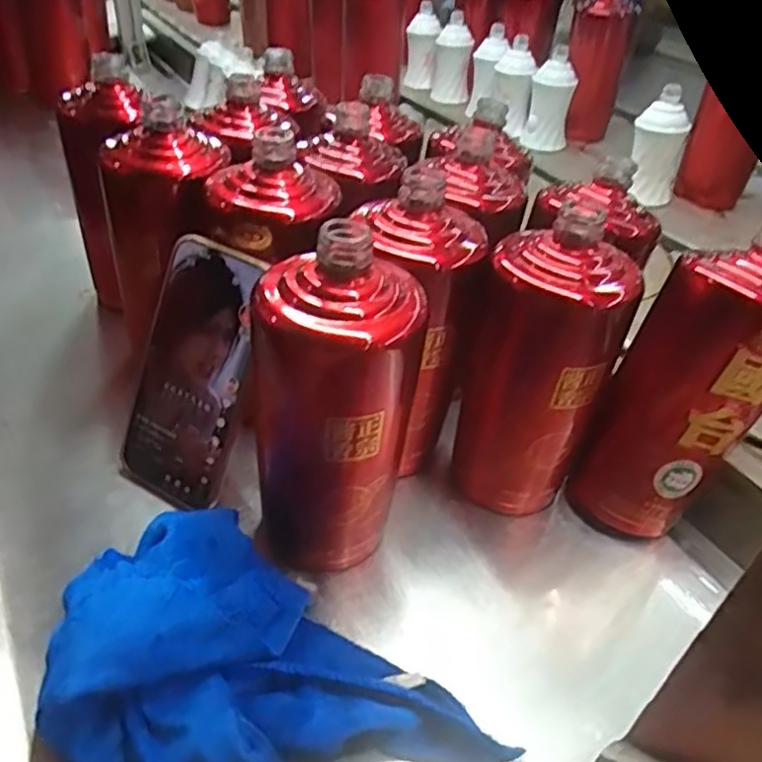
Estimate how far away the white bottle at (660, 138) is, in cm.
68.5
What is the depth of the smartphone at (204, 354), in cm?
40.9
